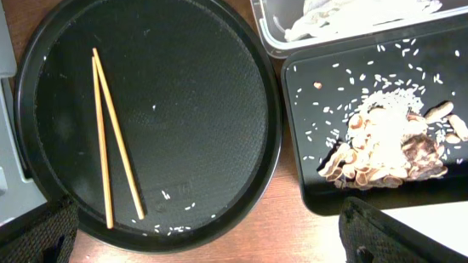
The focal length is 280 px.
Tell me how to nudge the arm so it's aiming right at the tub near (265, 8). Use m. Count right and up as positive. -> (0.067, 0.044)
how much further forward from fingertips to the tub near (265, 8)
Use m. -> 0.277
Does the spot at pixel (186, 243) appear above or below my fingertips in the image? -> below
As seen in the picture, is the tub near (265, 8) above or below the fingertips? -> above
